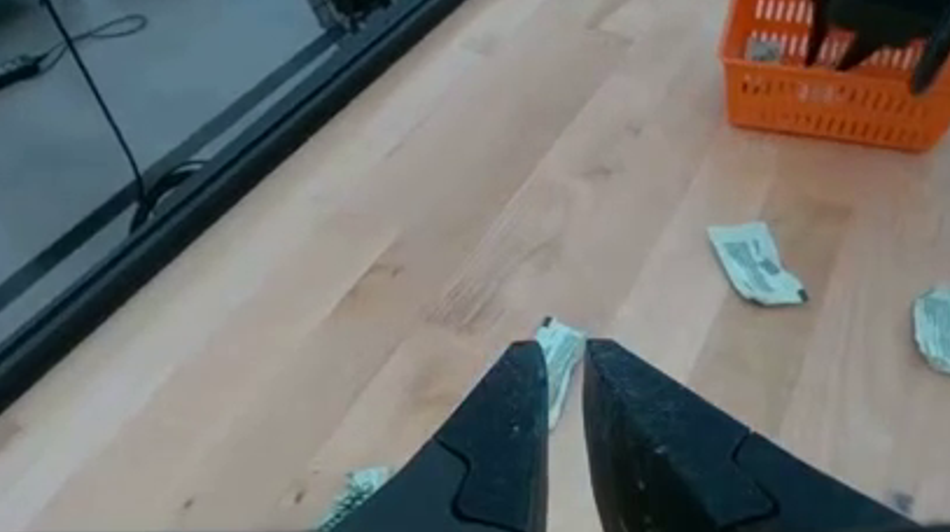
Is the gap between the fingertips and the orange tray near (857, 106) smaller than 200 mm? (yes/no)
no
